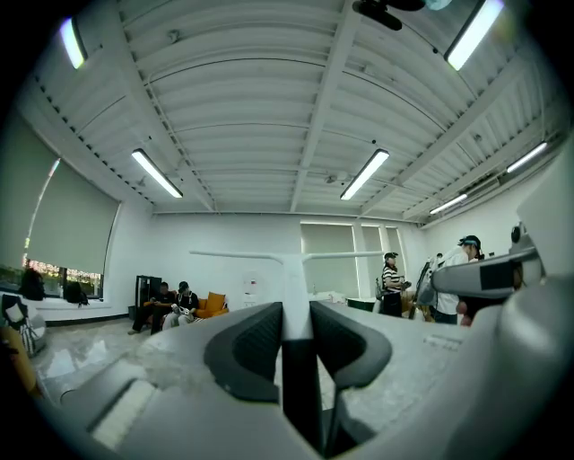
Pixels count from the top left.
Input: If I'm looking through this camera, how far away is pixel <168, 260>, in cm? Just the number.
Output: 252.6
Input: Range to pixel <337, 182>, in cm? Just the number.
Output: 239.4
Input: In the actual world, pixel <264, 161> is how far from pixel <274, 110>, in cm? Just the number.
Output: 78.7
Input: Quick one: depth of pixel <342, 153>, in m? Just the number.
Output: 1.716
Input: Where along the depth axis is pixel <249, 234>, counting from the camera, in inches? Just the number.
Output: 119.0
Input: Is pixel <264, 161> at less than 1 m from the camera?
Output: no
